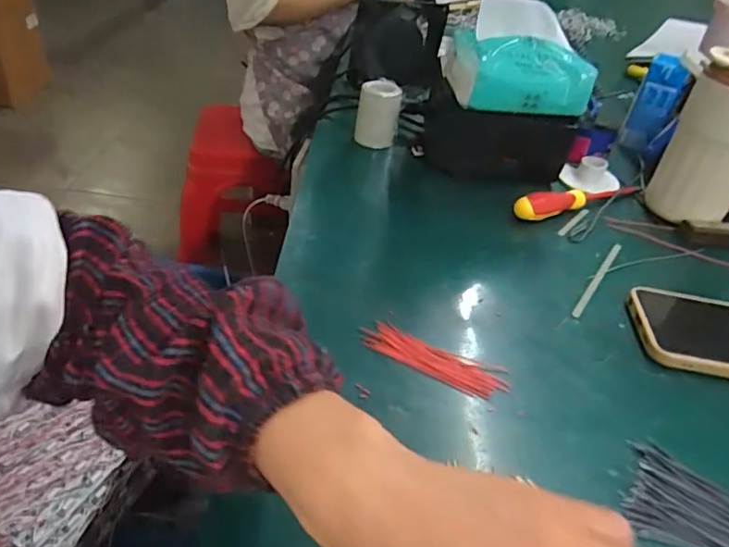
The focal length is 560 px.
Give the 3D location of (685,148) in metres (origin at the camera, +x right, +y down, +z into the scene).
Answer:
(0.293, -0.116, 0.536)

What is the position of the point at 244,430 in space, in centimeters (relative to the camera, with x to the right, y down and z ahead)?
(-4.9, 6.4, 22.8)

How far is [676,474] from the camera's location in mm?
357

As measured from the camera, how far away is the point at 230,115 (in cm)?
128.3

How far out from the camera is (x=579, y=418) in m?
0.38

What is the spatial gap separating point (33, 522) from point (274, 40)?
86.8 centimetres

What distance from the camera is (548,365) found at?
1.371 ft

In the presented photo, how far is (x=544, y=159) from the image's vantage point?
23.17 inches

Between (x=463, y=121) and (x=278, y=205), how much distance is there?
269 millimetres

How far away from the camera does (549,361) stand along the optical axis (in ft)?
1.38

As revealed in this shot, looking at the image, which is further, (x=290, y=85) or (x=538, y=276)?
(x=290, y=85)

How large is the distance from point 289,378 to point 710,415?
31.3cm

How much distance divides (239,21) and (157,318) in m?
0.83

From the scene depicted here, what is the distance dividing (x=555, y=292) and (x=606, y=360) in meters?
0.07

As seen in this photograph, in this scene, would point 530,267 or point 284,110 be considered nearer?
point 530,267

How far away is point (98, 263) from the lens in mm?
278

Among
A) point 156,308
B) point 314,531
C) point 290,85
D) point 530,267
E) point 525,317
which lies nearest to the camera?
point 314,531

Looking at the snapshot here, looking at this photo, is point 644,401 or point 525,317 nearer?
point 644,401

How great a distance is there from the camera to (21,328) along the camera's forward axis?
24.9cm

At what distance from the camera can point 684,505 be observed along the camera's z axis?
1.107 feet

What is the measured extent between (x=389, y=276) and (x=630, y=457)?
21.3 centimetres

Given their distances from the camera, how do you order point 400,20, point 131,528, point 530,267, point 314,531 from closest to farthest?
point 314,531 < point 530,267 < point 131,528 < point 400,20

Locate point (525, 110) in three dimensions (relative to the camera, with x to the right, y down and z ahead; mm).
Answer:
(152, -155, 536)
